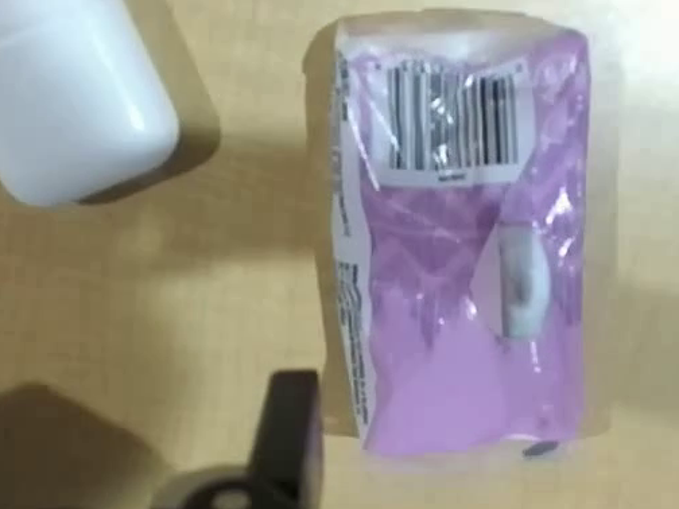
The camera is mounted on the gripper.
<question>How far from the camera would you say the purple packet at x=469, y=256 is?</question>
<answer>250 mm</answer>
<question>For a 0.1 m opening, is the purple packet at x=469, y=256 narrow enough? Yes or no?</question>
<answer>yes</answer>
